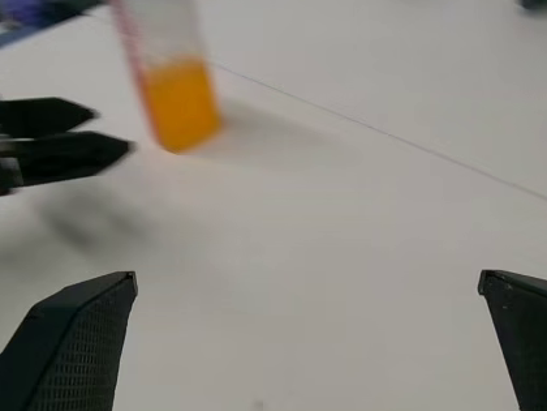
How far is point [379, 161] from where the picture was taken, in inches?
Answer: 14.3 in
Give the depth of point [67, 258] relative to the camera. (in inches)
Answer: 12.7 in
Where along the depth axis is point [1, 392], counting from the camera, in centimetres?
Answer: 5.8 cm
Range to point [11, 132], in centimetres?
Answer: 31.5 cm
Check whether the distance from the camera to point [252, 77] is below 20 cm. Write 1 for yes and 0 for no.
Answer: 0
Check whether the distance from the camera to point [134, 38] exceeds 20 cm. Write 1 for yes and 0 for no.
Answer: 1
